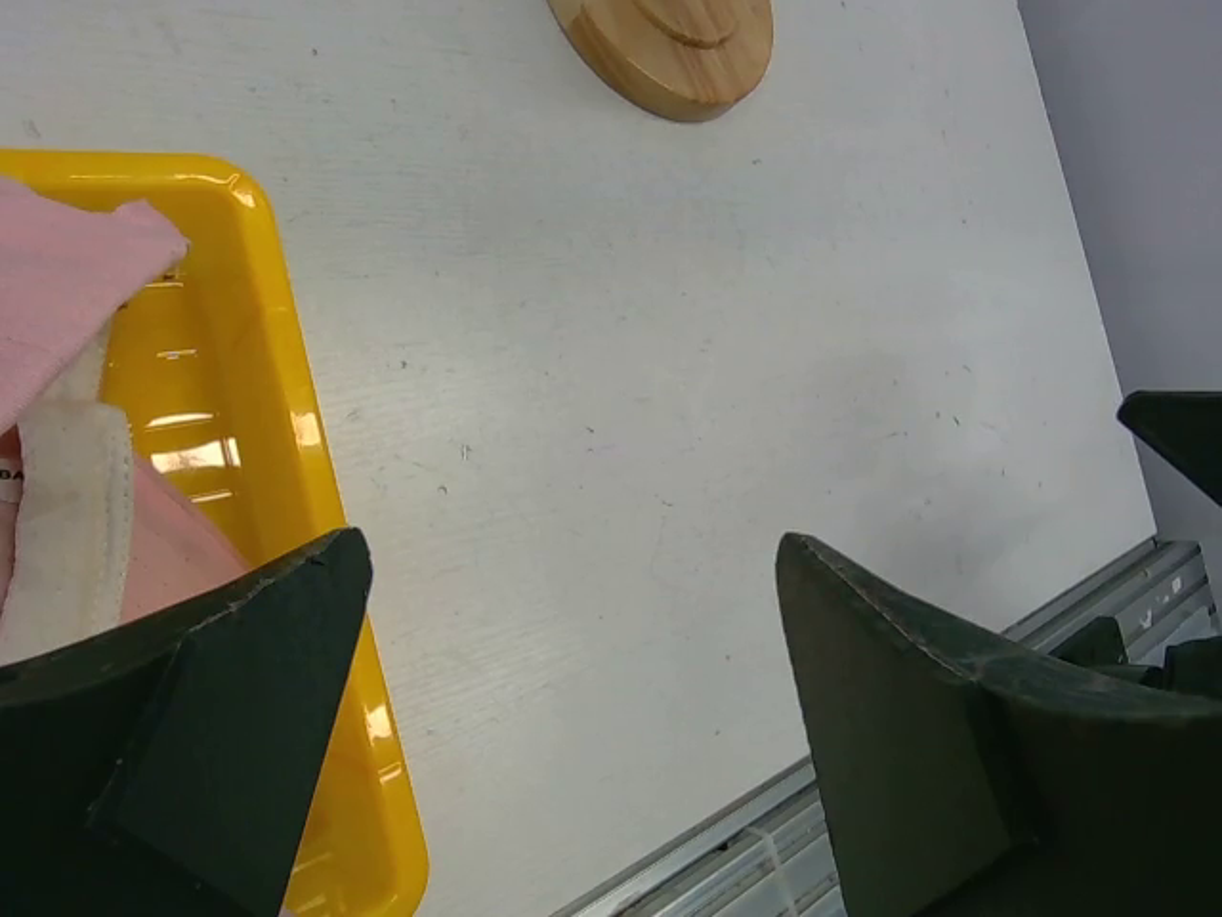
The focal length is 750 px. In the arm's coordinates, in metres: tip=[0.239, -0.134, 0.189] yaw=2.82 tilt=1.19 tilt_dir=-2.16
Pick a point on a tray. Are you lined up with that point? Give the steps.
Tray: pixel (287, 440)
Spot straight below the gripper: (337, 592)
Offset right in the picture ~ -0.033 m
Offset up in the picture ~ 0.046 m
Picture right, in the arm's axes = (cos(yaw), sin(yaw)) = (cos(2.82), sin(2.82)) = (-0.949, 0.316)
Picture up, in the arm's axes = (-sin(yaw), cos(yaw)) = (-0.316, -0.949)
Move = offset right * picture right + offset up * picture up = -0.033 * (-0.949, 0.316) + 0.046 * (-0.316, -0.949) = (0.017, -0.054) m
Target = tip + move = (0.239, -0.134) + (0.017, -0.054) = (0.256, -0.188) m
Distance to move = sqrt(0.017**2 + (-0.054)**2) = 0.057 m
Lined up (within 0.02 m)? 0.057 >= 0.02, so no
